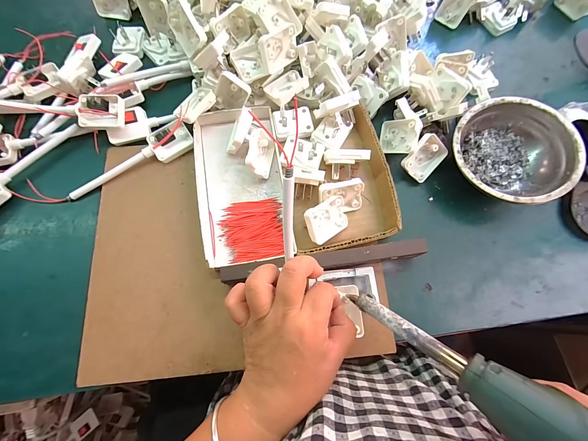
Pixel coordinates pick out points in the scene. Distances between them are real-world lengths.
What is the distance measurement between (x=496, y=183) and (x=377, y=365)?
0.26m

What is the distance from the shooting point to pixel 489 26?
39.7 centimetres

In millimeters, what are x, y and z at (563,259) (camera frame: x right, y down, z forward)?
(311, 45, 310)

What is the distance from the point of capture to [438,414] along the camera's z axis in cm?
21.5

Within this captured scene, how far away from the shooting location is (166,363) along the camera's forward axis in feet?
0.87

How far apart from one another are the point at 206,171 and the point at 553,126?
400 millimetres

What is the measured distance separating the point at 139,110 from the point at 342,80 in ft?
0.82

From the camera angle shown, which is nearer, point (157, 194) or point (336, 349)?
point (336, 349)

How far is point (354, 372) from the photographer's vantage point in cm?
27.4

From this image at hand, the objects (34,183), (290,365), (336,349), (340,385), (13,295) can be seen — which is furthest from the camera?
(34,183)

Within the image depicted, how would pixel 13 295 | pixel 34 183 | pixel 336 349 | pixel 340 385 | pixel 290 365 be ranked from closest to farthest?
pixel 290 365 < pixel 336 349 < pixel 340 385 < pixel 13 295 < pixel 34 183

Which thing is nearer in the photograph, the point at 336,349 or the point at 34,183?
the point at 336,349

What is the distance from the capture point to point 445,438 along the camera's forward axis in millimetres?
187

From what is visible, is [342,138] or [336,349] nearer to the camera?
[336,349]

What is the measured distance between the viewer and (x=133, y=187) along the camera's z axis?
0.32 meters

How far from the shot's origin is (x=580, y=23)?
16.11 inches

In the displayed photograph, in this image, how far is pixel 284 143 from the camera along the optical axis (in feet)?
1.06

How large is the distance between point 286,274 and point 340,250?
0.273 ft

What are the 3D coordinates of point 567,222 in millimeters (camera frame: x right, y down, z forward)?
(328, 2, 322)

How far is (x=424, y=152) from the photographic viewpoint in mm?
322

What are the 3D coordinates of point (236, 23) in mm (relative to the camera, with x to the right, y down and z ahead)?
(-71, -245, 333)

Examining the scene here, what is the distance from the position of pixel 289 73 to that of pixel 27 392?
1.440 feet

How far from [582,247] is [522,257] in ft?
0.24
